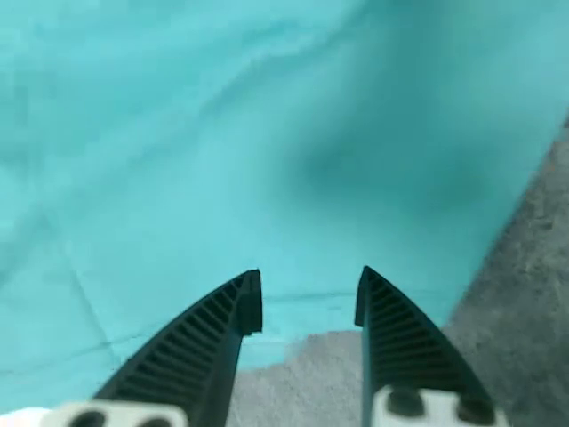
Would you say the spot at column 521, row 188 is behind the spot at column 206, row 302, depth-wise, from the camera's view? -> yes
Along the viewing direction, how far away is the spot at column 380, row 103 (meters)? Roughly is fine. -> Its depth is about 0.19 m.
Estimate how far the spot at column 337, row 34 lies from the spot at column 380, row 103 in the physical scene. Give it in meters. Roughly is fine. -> About 0.04 m apart.
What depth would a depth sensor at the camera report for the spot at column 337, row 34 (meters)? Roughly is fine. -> Close to 0.19 m.
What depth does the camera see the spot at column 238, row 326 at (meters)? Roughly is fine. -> It's about 0.12 m away.
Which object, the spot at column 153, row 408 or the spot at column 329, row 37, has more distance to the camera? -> The spot at column 329, row 37 is deeper.
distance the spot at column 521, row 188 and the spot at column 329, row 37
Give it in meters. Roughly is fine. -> ~0.11 m
